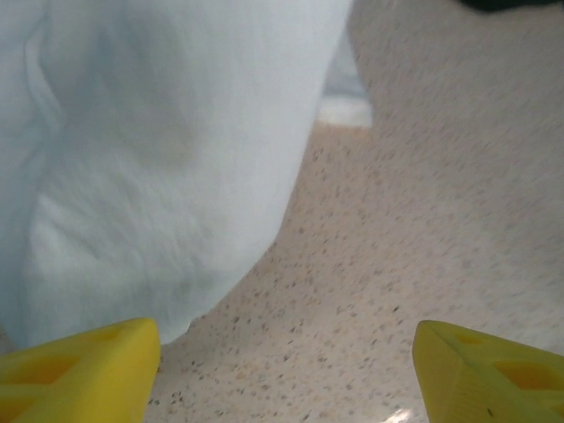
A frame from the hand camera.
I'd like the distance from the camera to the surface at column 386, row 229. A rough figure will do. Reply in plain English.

Approximately 0.27 m.

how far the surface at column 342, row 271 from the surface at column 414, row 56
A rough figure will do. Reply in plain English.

Roughly 0.26 m in a straight line.

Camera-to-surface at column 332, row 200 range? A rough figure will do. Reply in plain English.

0.27 m, roughly.

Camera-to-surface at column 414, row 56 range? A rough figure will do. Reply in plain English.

Depth: 0.37 m.

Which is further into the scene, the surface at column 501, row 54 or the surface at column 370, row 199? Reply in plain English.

The surface at column 501, row 54 is further away.

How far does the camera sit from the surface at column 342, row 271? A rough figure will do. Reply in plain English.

It's 0.25 m away.

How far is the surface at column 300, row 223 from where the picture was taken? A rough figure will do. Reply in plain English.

Estimated at 0.26 m.

